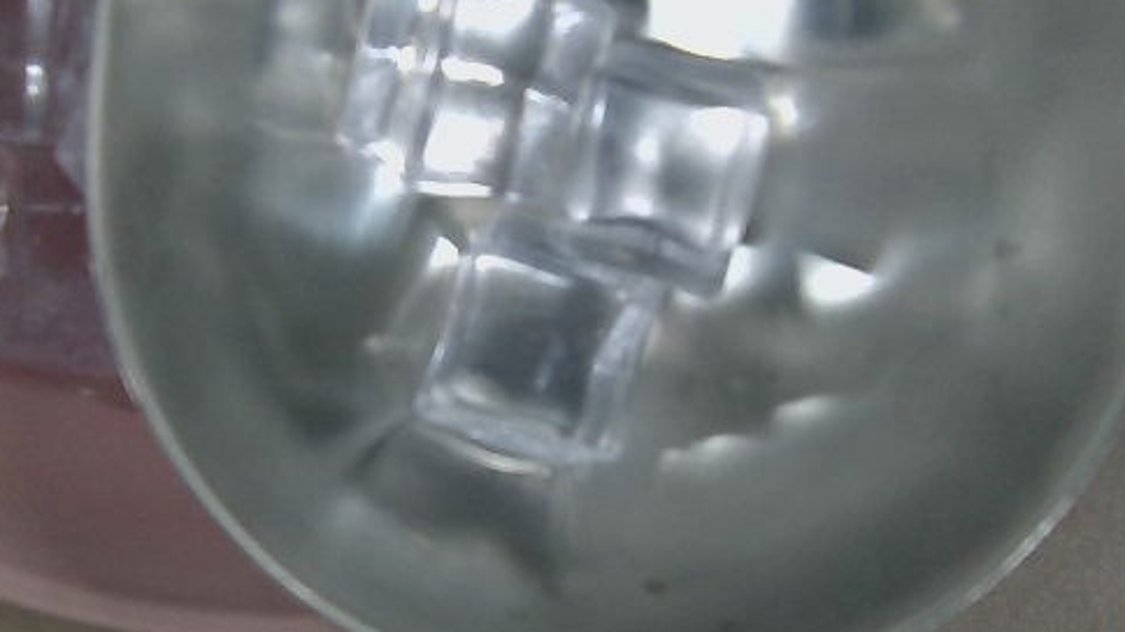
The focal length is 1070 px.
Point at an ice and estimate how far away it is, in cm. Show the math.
Pixel: (542, 345)
Endpoints: (508, 453), (575, 250)
Apparent span = √((575 - 508)² + (453 - 250)²) = 214 px
Real span ≈ 2.4 cm
Distance from the camera = focal length × real span / apparent span = 1070 × 2.4 / 214 = 12.0 cm
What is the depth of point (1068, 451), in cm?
10.0
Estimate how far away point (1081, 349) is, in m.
0.102
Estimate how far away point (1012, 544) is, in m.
0.099
